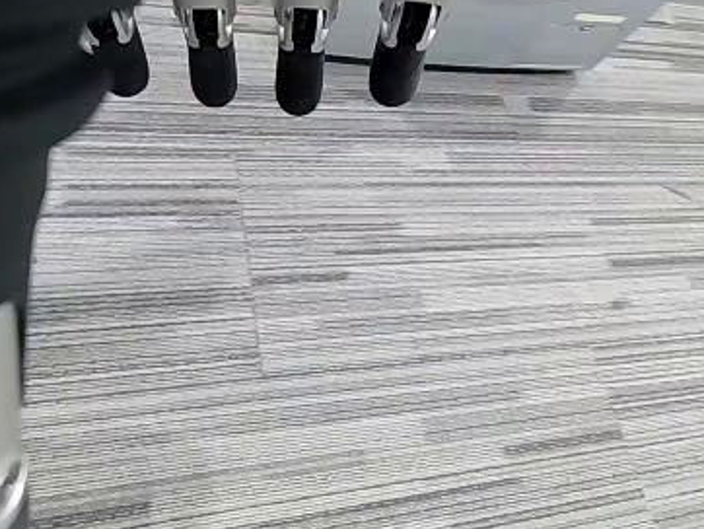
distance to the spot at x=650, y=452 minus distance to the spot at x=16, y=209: 30.8 inches.
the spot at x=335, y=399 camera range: 27.9 inches.
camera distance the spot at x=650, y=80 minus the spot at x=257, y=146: 13.4 inches.
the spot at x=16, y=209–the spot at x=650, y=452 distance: 35.8 inches.
